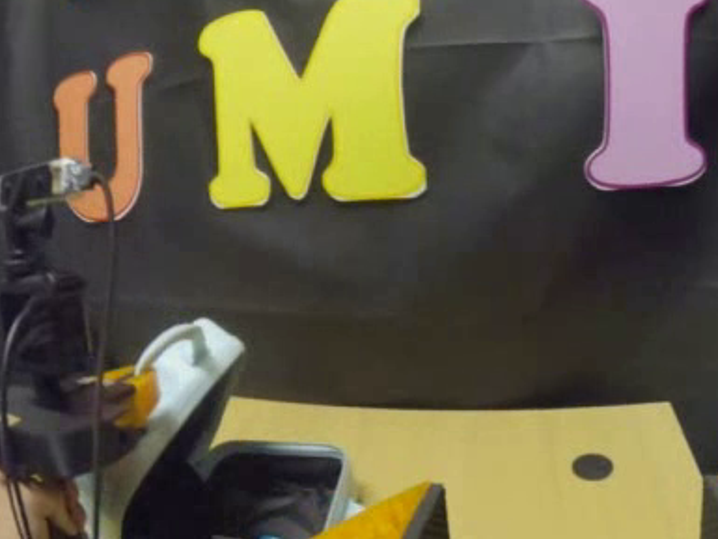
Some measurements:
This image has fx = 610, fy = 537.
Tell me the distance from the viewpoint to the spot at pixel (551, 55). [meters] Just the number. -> 0.574
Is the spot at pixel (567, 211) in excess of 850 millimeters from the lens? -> no
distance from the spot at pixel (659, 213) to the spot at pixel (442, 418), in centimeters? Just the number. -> 47.2
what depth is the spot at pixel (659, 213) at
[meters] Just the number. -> 0.603
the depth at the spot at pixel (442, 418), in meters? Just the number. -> 0.792
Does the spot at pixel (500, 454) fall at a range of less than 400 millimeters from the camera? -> no
